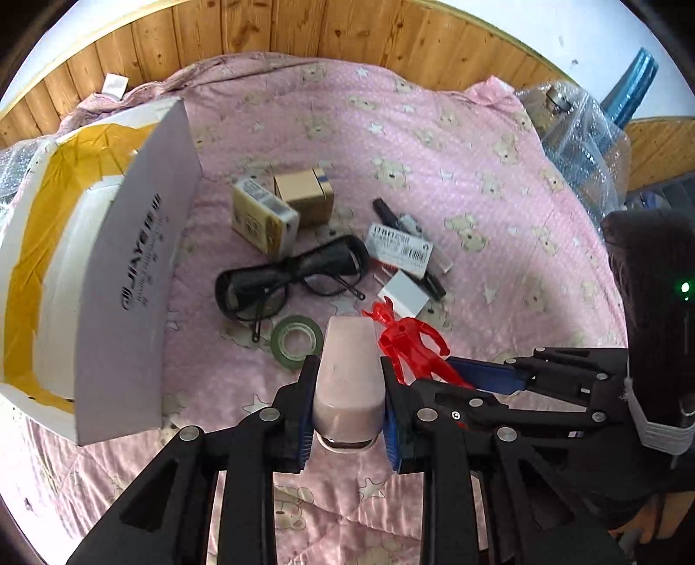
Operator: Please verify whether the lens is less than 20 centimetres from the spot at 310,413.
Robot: yes
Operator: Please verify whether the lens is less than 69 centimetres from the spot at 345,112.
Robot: yes
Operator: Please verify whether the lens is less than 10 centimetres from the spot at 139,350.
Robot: no
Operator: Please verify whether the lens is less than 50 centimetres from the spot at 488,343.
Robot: yes
